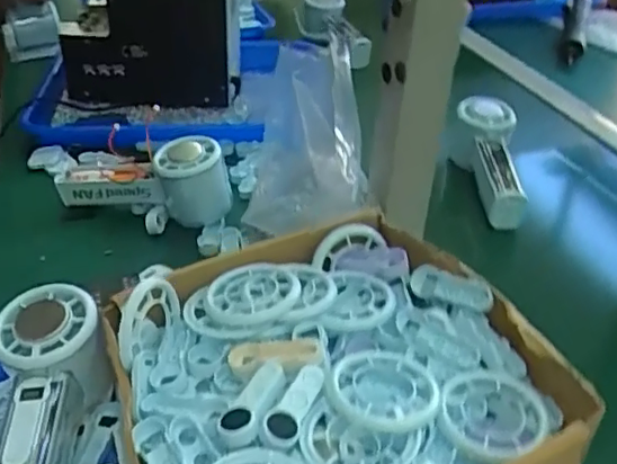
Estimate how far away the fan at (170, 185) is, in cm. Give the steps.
Endpoints: (63, 203), (223, 156)
Actual span ≈ 14.7 cm
Span in the image = √((223 - 63)² + (203 - 156)²) = 167 px
Focal length ≈ 660 px
Depth = focal length × actual span / span in the image = 660 × 14.7 / 167 = 58.1 cm
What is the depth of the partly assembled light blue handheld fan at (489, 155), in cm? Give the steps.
Endpoints: (479, 95), (495, 229)
Actual span ≈ 12.9 cm
Span in the image = √((495 - 479)² + (229 - 95)²) = 135 px
Depth = focal length × actual span / span in the image = 660 × 12.9 / 135 = 63.1 cm
